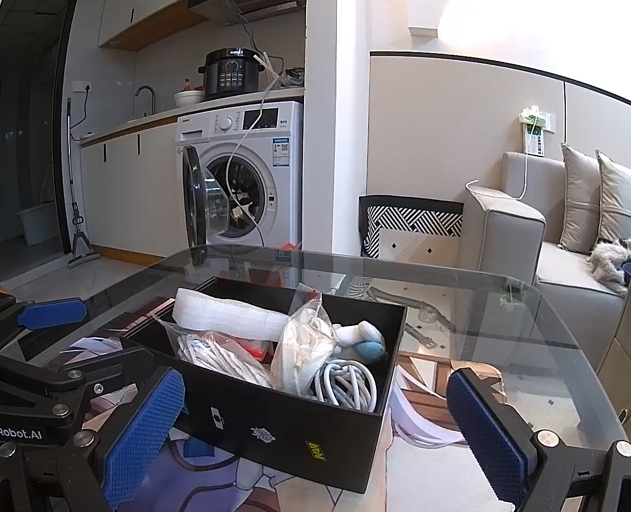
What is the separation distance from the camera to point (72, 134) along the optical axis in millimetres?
1662

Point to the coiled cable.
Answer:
(348, 380)

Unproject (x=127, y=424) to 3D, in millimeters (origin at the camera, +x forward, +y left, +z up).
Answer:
(66, 50, -44)

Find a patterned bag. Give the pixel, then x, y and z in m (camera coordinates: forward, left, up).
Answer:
(410, 229), at (1.601, -0.489, 0.141)

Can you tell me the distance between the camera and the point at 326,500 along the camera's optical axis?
0.483 ft

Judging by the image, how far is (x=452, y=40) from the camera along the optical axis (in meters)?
1.27

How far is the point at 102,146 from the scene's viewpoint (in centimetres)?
166.6

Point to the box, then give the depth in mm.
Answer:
(301, 422), 144 mm

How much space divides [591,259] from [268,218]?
1.29 meters

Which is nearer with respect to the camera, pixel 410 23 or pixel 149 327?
pixel 149 327

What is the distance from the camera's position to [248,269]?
21.96 inches

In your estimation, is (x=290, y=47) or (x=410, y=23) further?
(x=290, y=47)

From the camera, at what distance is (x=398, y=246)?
165.3 centimetres

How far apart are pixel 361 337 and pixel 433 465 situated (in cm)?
10.7

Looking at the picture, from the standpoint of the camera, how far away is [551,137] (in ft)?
3.87

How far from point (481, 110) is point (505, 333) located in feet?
4.54

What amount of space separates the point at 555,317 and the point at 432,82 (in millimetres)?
1405

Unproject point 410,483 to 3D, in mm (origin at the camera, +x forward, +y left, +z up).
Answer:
(156, -60, -140)

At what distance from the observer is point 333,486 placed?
0.511 feet
